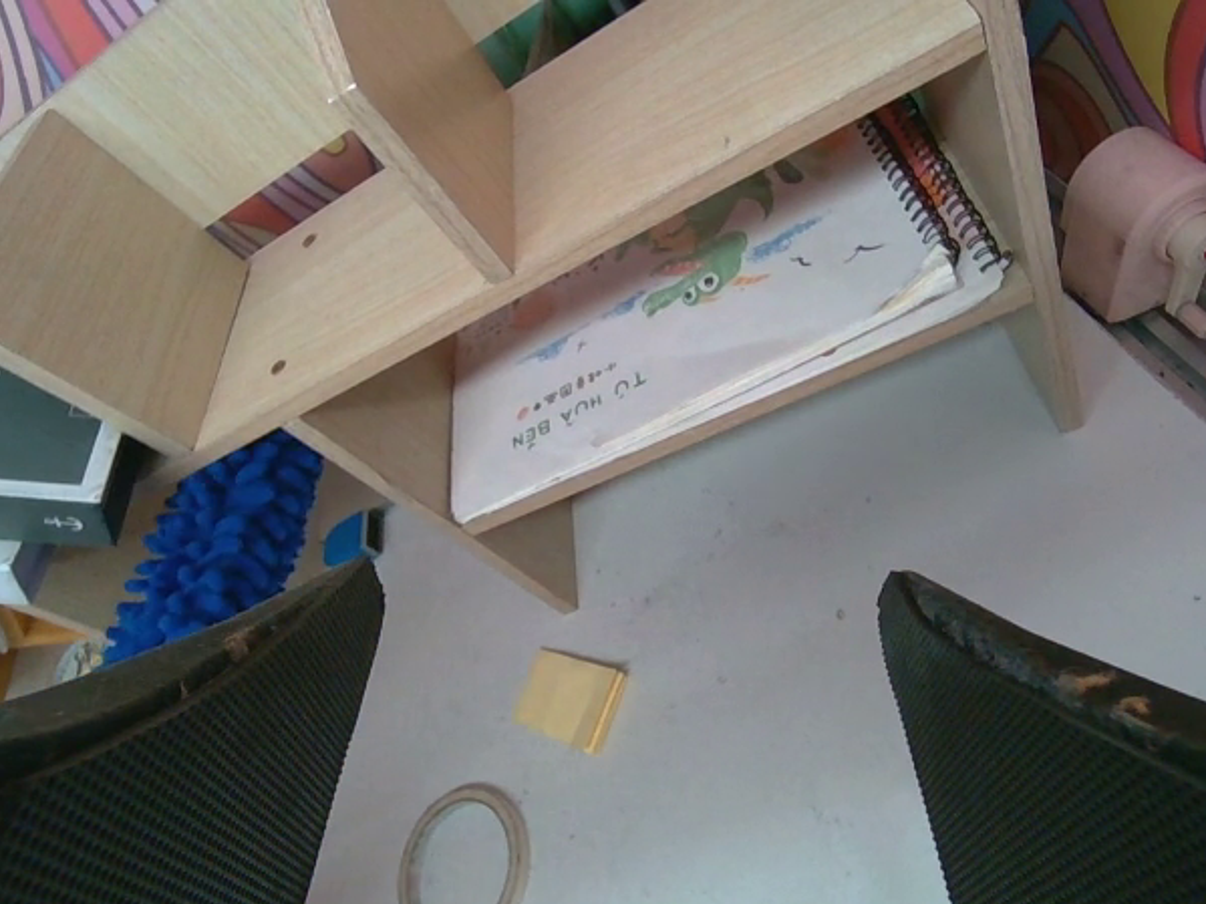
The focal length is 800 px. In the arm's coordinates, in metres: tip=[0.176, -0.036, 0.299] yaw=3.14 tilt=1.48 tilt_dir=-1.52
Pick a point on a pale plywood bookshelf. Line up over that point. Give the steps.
Pale plywood bookshelf: pixel (687, 95)
Going straight down, the gripper lands at: (943, 843)
Offset right in the picture ≈ -0.002 m
Offset up in the picture ≈ 0.234 m
Picture right, in the arm's axes = (cos(yaw), sin(yaw)) = (cos(3.14), sin(3.14)) = (-1.000, 0.002)
Picture up, in the arm's axes = (-sin(yaw), cos(yaw)) = (-0.002, -1.000)
Move = offset right * picture right + offset up * picture up = -0.002 * (-1.000, 0.002) + 0.234 * (-0.002, -1.000) = (0.002, -0.234) m
Target = tip + move = (0.176, -0.036) + (0.002, -0.234) = (0.178, -0.270) m
Distance to move = sqrt(0.002^2 + (-0.234)^2) = 0.234 m
Lined up already (within 0.02 m)? 0.234 >= 0.02, so no
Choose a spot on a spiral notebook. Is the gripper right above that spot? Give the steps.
Spiral notebook: pixel (695, 321)
Going straight down, the gripper lands at: (943, 843)
Offset right in the picture ≈ -0.050 m
Offset up in the picture ≈ 0.232 m
Picture right, in the arm's axes = (cos(yaw), sin(yaw)) = (cos(3.14), sin(3.14)) = (-1.000, 0.002)
Picture up, in the arm's axes = (-sin(yaw), cos(yaw)) = (-0.002, -1.000)
Move = offset right * picture right + offset up * picture up = -0.050 * (-1.000, 0.002) + 0.232 * (-0.002, -1.000) = (0.050, -0.232) m
Target = tip + move = (0.176, -0.036) + (0.050, -0.232) = (0.226, -0.268) m
Distance to move = sqrt(0.050^2 + (-0.232)^2) = 0.237 m
Lined up (within 0.02 m)? 0.237 >= 0.02, so no
